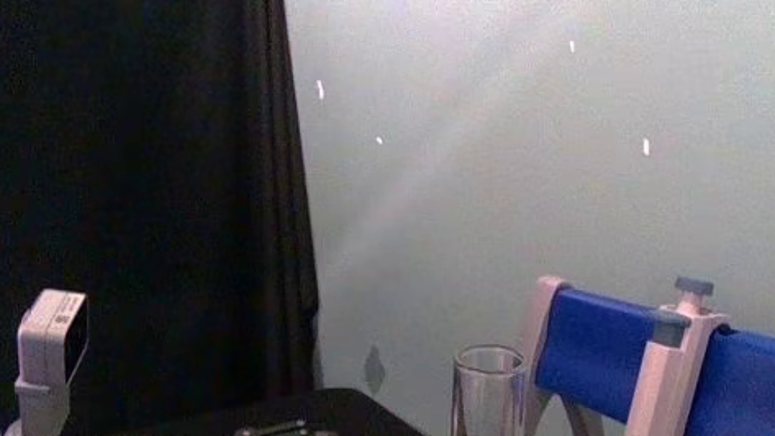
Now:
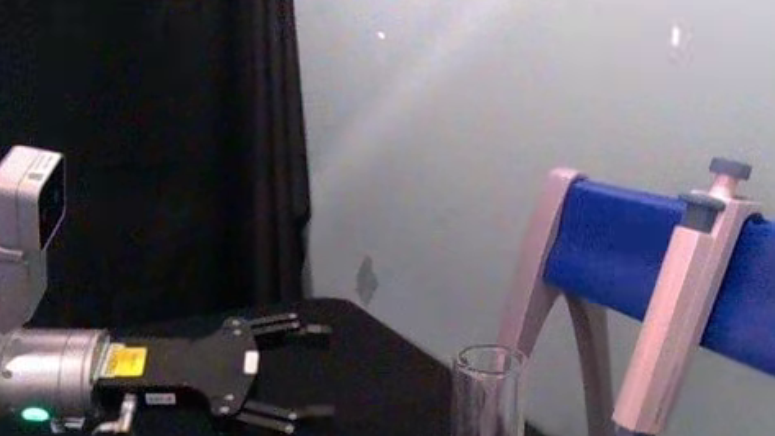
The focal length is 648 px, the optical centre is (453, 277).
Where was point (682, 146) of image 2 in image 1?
[661, 246]
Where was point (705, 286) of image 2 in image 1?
[680, 395]
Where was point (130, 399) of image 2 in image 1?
out of view
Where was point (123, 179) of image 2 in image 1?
[139, 282]
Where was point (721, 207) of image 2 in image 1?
[687, 322]
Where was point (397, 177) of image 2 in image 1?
[400, 272]
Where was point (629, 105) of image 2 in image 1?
[611, 208]
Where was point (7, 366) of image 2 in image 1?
out of view
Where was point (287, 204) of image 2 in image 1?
[296, 297]
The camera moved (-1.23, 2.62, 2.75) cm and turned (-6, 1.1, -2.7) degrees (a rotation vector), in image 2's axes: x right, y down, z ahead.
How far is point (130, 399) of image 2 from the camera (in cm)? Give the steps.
In image 1: out of view, so can't triangulate
Depth ≈ 41.1 cm
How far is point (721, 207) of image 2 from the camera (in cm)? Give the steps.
In image 1: (687, 322)
Lens distortion: small
Corrected for the turn = (687, 322) rotated by (6, -1.1, 2.7) degrees = (672, 265)
Parallax in y = 265 - 207 = 58 px
Pixels from centre = 265 - 277 = -12 px
Depth = (focal length × move down - pixels from centre × move ahead) / parallax = (648 × 2.62 - (-12) × 2.75) / 58 = (1697.76 - (-33)) / 58 = 1730.76 / 58 = 29.8 cm
